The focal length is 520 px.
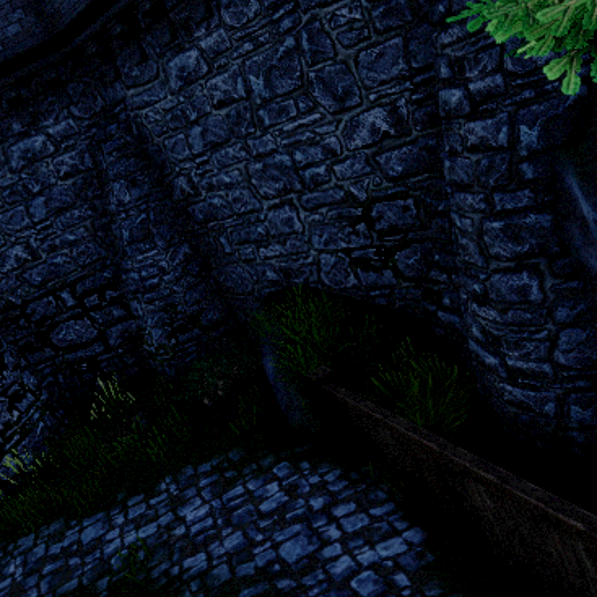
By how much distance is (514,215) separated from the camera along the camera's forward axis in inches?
258

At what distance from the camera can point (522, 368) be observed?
278 inches

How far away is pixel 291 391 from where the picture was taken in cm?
940

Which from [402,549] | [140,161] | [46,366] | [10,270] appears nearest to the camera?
[402,549]

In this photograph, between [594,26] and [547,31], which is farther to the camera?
[547,31]

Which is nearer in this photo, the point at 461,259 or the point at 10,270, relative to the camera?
the point at 461,259

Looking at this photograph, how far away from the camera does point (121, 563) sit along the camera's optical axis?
24.1 feet

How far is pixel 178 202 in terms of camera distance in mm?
11836

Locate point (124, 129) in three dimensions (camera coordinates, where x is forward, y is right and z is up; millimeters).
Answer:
(11440, -3974, 3830)

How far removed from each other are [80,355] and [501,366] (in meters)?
10.5

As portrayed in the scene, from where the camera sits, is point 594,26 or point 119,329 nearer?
point 594,26

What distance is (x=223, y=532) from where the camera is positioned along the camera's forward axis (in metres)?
7.18

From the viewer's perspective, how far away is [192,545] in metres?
7.14

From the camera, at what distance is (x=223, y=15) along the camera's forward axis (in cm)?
874

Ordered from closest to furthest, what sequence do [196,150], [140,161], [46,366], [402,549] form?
[402,549] < [196,150] < [140,161] < [46,366]

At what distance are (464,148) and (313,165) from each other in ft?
10.0

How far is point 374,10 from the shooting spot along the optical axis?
746 cm

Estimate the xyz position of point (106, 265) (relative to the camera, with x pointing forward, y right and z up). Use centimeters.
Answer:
(1274, -491, 83)

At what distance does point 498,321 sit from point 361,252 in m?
3.18

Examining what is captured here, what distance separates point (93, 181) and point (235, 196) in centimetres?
389

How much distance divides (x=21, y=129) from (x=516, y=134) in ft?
34.2

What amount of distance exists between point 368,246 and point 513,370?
3384 mm

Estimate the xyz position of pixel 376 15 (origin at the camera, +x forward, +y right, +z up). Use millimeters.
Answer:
(7479, 1037, 3930)
